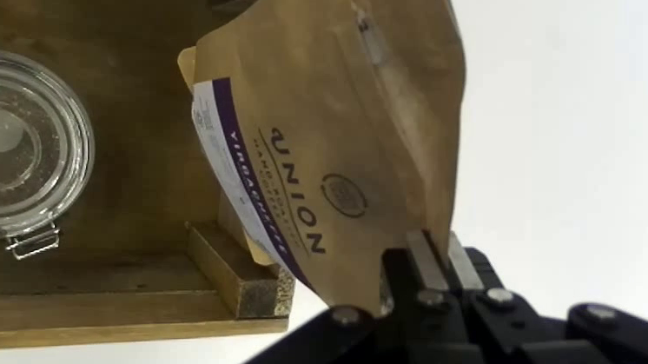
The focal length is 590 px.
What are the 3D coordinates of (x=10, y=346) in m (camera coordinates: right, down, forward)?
(-0.148, 0.078, 0.277)

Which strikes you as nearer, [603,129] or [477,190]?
[477,190]

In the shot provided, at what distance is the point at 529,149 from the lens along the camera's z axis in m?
0.58

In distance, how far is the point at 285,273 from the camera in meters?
0.33

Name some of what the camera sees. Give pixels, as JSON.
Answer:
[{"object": "bag", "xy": [324, 147]}]

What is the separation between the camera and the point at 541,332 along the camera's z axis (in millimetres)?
116

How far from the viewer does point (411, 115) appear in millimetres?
159

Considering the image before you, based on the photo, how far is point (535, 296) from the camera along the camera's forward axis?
2.012 feet

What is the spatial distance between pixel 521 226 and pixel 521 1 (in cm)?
21.3

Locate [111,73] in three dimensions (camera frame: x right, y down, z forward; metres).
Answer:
(-0.144, -0.074, 0.403)

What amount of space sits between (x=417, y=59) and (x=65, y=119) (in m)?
0.22

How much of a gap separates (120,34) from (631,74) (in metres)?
0.50

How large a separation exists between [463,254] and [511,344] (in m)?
0.04

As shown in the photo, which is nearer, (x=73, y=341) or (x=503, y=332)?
(x=503, y=332)

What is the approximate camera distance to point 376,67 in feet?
0.52

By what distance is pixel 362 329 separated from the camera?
0.12m

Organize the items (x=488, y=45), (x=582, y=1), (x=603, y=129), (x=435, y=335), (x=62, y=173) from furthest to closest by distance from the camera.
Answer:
(x=603, y=129)
(x=582, y=1)
(x=488, y=45)
(x=62, y=173)
(x=435, y=335)

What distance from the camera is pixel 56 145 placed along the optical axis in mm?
304
